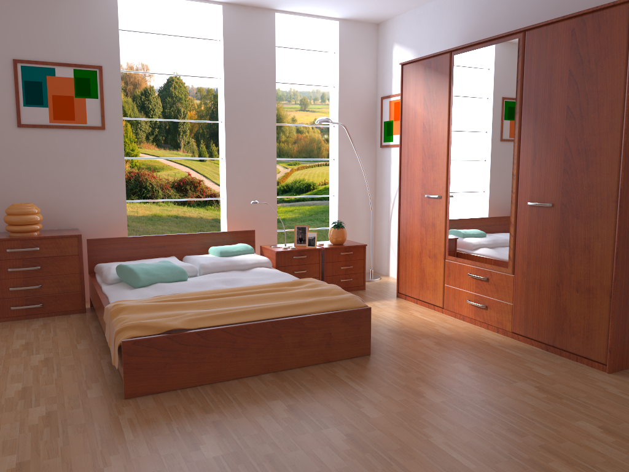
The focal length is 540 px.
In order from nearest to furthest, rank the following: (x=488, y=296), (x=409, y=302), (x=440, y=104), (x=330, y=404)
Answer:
(x=330, y=404) < (x=488, y=296) < (x=440, y=104) < (x=409, y=302)

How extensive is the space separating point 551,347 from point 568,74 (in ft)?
5.34

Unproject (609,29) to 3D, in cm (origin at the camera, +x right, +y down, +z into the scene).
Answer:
(157, -110, 289)

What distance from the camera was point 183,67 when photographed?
6803mm

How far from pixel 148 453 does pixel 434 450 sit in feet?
3.76

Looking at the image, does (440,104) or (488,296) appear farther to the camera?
(440,104)

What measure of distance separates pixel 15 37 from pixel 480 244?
12.6ft

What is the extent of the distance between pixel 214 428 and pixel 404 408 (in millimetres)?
884

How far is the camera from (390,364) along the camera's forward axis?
3154mm

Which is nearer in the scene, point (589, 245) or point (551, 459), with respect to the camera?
point (551, 459)

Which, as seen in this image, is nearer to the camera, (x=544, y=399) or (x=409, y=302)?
(x=544, y=399)

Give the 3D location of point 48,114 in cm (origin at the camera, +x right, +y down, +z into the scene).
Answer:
(-212, -97, 435)

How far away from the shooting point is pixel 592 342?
3.09m

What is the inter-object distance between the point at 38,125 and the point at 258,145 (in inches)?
73.5

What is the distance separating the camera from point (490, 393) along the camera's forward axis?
275 cm

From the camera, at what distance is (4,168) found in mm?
4253

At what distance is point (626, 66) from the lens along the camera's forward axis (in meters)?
2.82

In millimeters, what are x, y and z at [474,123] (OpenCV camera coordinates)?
(1120, -789, 3812)

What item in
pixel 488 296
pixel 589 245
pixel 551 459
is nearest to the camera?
pixel 551 459

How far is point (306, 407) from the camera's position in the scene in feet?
8.47

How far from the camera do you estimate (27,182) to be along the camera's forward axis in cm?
434

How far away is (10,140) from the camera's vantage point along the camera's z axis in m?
4.25

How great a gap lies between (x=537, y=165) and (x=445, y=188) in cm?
88
